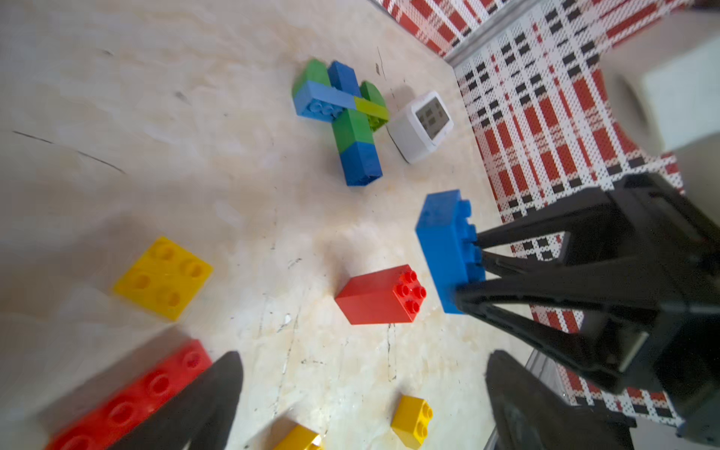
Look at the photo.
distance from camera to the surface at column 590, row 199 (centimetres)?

Approximately 13.3 cm.

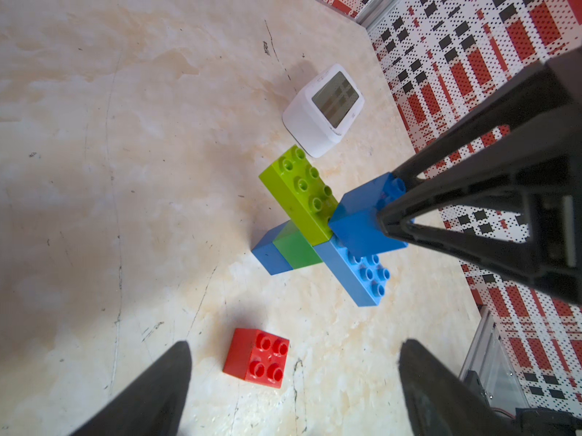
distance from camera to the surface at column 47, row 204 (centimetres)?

Approximately 16.1 cm.

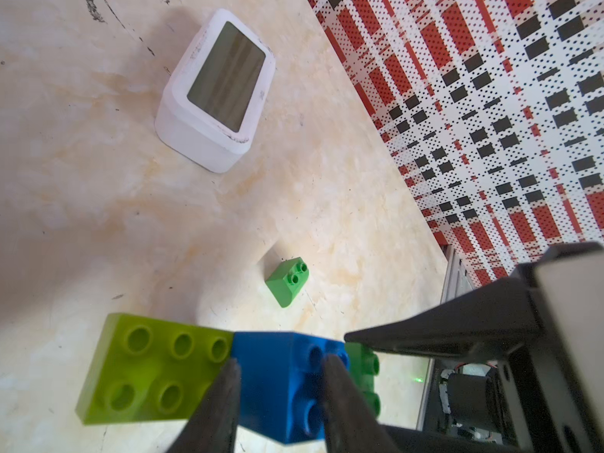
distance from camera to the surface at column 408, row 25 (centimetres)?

Approximately 45.3 cm.

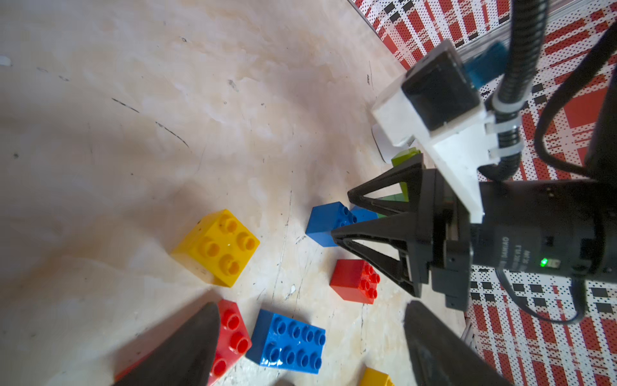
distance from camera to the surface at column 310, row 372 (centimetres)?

Approximately 17.8 cm.

